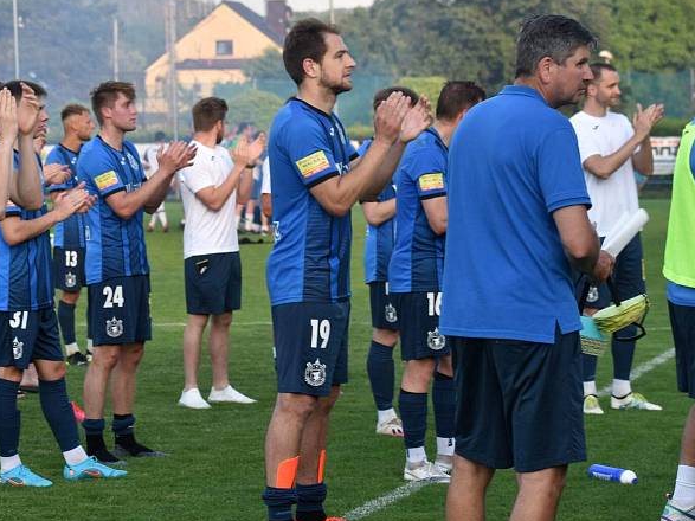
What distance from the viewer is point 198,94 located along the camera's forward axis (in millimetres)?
49360

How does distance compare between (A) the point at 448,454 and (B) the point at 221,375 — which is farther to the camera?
(B) the point at 221,375

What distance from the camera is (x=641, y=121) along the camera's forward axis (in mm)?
9265

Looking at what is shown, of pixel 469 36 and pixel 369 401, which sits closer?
pixel 369 401

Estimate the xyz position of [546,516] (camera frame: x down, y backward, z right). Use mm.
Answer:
(878, -4912, 682)

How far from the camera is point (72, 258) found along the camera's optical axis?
13081mm

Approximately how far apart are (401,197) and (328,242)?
1.75 meters

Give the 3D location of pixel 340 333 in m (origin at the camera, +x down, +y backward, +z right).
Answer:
(0.33, -6.50, -0.03)

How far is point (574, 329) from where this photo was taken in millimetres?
4999

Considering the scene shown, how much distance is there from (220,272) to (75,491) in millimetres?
3131

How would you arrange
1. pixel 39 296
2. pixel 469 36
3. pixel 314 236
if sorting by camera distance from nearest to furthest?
pixel 314 236 < pixel 39 296 < pixel 469 36

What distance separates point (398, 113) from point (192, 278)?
4.82 meters

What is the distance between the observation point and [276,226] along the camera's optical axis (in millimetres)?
6480

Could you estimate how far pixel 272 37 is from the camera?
5859 centimetres

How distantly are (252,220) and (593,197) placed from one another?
21.1m

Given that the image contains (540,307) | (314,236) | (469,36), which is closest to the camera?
(540,307)

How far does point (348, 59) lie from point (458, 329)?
75.5 inches

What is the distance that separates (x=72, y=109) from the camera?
11226mm

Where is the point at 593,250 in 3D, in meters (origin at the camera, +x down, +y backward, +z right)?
(-0.03, -4.82, 0.83)

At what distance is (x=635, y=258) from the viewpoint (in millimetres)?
9831

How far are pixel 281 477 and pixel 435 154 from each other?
2285 mm

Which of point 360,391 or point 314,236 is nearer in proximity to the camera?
point 314,236

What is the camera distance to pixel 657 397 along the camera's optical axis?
10.6 meters
